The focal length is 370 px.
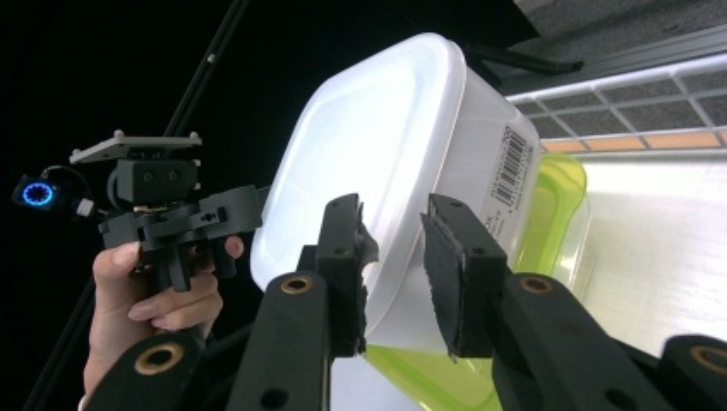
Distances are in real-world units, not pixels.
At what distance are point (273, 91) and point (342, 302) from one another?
1.181 meters

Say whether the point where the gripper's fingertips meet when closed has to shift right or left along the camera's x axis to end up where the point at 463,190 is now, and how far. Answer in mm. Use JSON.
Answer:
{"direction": "right", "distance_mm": 24}

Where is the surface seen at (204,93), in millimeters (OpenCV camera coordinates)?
(-449, -318, 1055)

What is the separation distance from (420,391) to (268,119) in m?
1.114

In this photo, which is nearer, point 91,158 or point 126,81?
point 91,158

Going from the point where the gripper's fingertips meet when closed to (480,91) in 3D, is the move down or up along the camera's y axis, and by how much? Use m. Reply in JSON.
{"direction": "up", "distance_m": 0.044}

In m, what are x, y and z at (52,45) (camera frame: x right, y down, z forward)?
(-0.740, -0.381, 0.882)

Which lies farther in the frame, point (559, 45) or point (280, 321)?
point (559, 45)

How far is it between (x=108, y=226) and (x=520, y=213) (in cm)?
23.5

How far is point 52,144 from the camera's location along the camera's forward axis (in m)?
0.907

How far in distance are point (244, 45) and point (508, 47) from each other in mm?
1008

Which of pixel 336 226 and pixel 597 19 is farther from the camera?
pixel 597 19

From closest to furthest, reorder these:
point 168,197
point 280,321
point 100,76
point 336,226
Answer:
1. point 280,321
2. point 336,226
3. point 168,197
4. point 100,76

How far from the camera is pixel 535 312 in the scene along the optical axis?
0.062m

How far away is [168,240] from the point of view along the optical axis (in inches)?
8.21

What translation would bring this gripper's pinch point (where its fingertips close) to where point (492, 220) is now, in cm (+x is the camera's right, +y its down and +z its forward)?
(3.7, -0.1, 1.9)

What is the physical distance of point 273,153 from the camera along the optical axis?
119.3 centimetres

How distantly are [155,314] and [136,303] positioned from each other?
0.54 inches

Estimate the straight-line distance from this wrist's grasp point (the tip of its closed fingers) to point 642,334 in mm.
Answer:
113

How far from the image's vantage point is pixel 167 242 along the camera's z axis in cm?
20.8

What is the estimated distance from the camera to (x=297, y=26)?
116.9cm

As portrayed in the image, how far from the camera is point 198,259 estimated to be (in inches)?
9.91

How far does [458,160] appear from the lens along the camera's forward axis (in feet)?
0.387

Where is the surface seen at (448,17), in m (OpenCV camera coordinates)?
(0.315, -0.690, 1.366)

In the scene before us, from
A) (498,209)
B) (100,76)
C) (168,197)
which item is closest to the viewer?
(498,209)

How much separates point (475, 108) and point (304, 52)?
1.190 meters

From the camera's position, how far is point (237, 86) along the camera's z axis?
1098 mm
